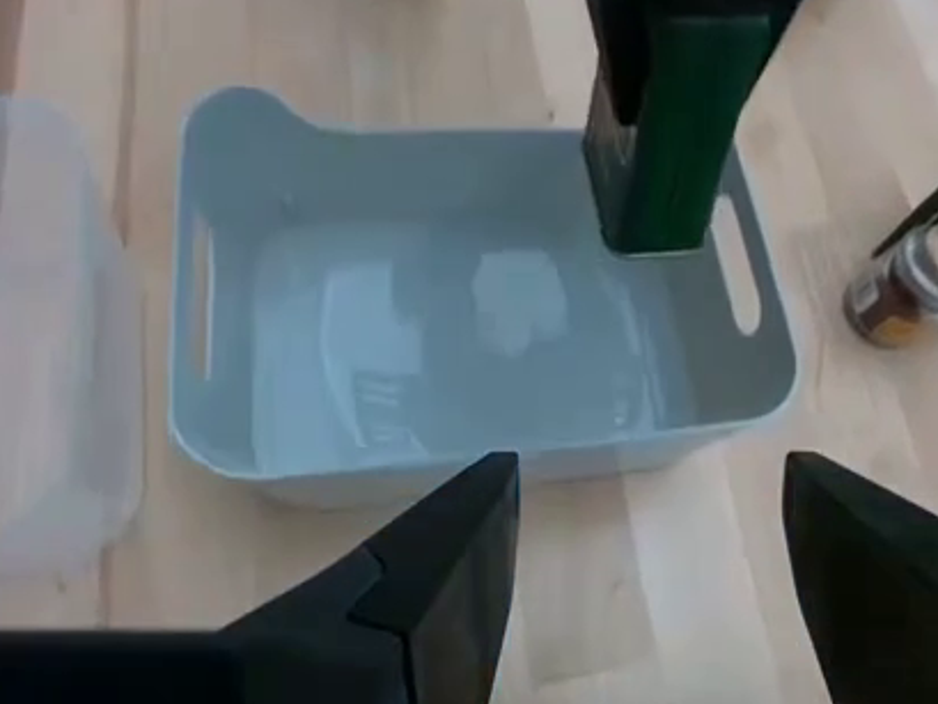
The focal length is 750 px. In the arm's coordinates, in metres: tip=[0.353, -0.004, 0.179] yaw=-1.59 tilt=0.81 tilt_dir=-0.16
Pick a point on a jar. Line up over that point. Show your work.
Jar: pixel (916, 283)
Going straight down, the gripper lands at: (535, 613)
Gap right in the image ≈ 0.155 m
Gap up in the image ≈ 0.130 m
Image right, in the arm's axes = (cos(yaw), sin(yaw)) = (cos(-1.59), sin(-1.59)) = (-0.019, -1.000)
Image up, in the arm's axes = (-sin(yaw), cos(yaw)) = (1.000, -0.019)
Move = gap right × image right + gap up × image up = 0.155 × (-0.019, -1.000) + 0.130 × (1.000, -0.019) = (0.127, -0.157) m
New position = tip + move = (0.353, -0.004) + (0.127, -0.157) = (0.480, -0.161) m
Length of the move = √(0.127² + (-0.157)²) = 0.202 m
Lined up to begin with (within 0.02 m)? 0.202 ≥ 0.02, so no
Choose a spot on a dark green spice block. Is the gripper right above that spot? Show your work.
Dark green spice block: pixel (677, 131)
Going straight down, the gripper lands at: (535, 613)
Gap right in the image ≈ 0.021 m
Gap up in the image ≈ 0.104 m
Image right, in the arm's axes = (cos(yaw), sin(yaw)) = (cos(-1.59), sin(-1.59)) = (-0.019, -1.000)
Image up, in the arm's axes = (-sin(yaw), cos(yaw)) = (1.000, -0.019)
Move = gap right × image right + gap up × image up = 0.021 × (-0.019, -1.000) + 0.104 × (1.000, -0.019) = (0.104, -0.023) m
New position = tip + move = (0.353, -0.004) + (0.104, -0.023) = (0.457, -0.027) m
Length of the move = √(0.104² + (-0.023)²) = 0.107 m
Lined up (within 0.02 m)? 0.107 ≥ 0.02, so no
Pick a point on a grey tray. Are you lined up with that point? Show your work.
Grey tray: pixel (462, 322)
Going straight down, the gripper lands at: (535, 613)
Gap right in the image ≈ -0.035 m
Gap up in the image ≈ 0.117 m
Image right, in the arm's axes = (cos(yaw), sin(yaw)) = (cos(-1.59), sin(-1.59)) = (-0.019, -1.000)
Image up, in the arm's axes = (-sin(yaw), cos(yaw)) = (1.000, -0.019)
Move = gap right × image right + gap up × image up = -0.035 × (-0.019, -1.000) + 0.117 × (1.000, -0.019) = (0.118, 0.033) m
New position = tip + move = (0.353, -0.004) + (0.118, 0.033) = (0.471, 0.029) m
Length of the move = √(0.118² + 0.033²) = 0.123 m
Lined up (within 0.02 m)? 0.123 ≥ 0.02, so no
